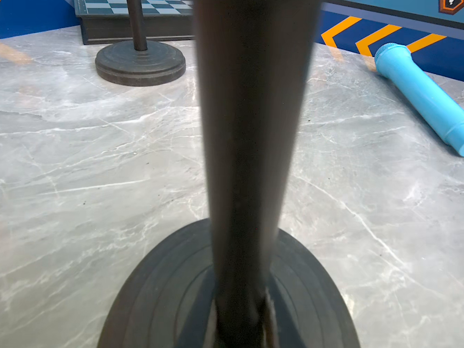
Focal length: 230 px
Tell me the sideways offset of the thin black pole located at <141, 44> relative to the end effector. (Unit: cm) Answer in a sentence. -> Taken left-right from the claw, the thin black pole located at <141, 44> is located 12.8 cm left.
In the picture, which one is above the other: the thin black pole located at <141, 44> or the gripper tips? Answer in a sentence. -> In the picture, the thin black pole located at <141, 44> is above the gripper tips.
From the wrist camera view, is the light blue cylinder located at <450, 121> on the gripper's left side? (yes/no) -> No
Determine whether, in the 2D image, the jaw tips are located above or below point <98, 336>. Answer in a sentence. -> In the 2D image, the jaw tips are above point <98, 336>.
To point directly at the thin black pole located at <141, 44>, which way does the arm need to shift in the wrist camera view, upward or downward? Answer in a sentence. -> For pointing at the thin black pole located at <141, 44>, the required shift in the wrist image is up.
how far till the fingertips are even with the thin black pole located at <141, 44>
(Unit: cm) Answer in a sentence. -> Projected onto the approach axis, the distance from the fingertips to the thin black pole located at <141, 44> comes to 26.6 cm.
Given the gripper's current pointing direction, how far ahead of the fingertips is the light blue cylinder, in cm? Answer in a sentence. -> Along the gripper's pointing direction, the light blue cylinder lies ahead of the fingertips by 17.4 cm.
